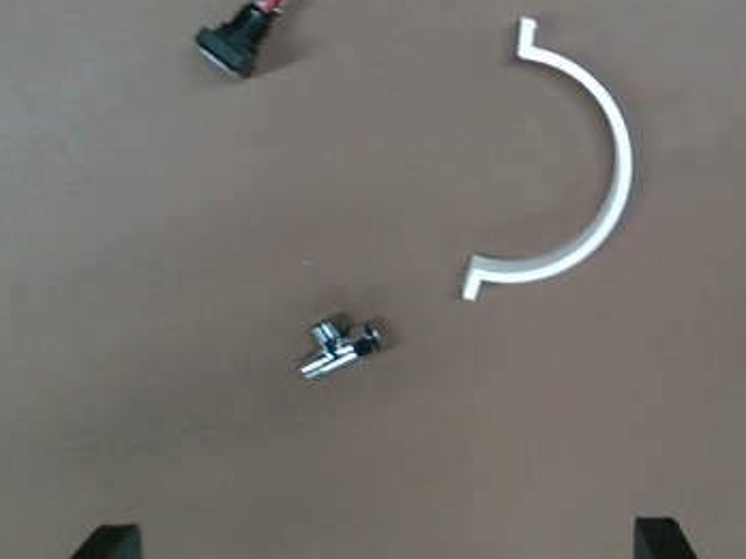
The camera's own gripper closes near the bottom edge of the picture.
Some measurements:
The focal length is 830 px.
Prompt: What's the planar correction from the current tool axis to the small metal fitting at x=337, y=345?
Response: 6.8 centimeters to the left and 6.1 centimeters down.

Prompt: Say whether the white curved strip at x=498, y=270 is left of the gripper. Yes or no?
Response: No.

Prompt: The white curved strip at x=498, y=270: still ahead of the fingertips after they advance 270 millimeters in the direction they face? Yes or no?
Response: Yes.

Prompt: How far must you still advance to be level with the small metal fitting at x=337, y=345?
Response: 42.4 centimeters.

